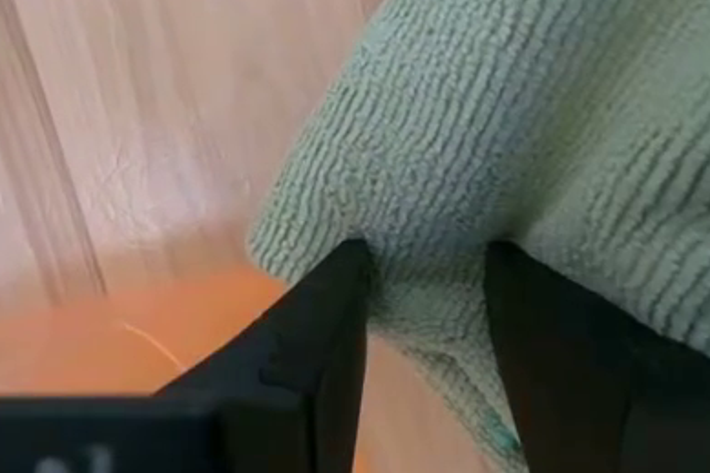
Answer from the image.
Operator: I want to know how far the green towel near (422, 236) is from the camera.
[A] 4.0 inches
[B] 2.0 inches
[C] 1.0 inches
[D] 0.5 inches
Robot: A
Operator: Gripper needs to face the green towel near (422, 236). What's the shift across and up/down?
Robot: left: 0.2 inches and up: 0.4 inches
